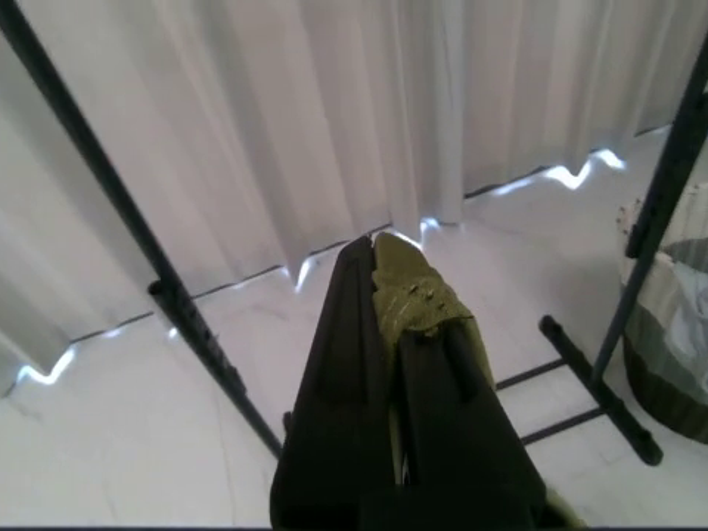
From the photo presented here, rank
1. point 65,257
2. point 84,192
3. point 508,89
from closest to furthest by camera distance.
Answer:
point 84,192 → point 65,257 → point 508,89

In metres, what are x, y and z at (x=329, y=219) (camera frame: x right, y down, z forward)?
(-0.075, -0.146, 1.504)

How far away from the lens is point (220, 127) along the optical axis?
114.4cm

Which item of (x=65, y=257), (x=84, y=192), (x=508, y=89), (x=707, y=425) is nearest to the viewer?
(x=707, y=425)

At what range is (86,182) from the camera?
1.111 meters

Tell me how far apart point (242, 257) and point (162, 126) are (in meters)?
0.483

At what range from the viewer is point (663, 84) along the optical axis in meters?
1.585

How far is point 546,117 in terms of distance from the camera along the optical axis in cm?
152.5

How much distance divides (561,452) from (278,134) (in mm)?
1015

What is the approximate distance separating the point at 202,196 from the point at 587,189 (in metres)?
1.226

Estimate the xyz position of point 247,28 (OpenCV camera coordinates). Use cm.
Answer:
(-23.6, -52.5, 104.7)

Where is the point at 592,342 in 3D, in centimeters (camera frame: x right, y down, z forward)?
(60.0, 19.5, 122.2)

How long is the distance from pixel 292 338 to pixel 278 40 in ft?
2.560

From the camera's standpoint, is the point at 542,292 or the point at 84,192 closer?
the point at 84,192

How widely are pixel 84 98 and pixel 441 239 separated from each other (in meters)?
1.058

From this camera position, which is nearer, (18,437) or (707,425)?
(707,425)

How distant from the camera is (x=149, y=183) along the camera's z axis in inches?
47.81

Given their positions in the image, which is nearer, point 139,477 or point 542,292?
point 139,477

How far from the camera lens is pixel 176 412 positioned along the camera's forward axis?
1.265 metres

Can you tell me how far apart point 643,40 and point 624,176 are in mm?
424

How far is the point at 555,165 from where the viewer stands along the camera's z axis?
166.3 centimetres

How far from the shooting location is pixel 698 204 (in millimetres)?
937

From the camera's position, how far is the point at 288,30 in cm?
107.9
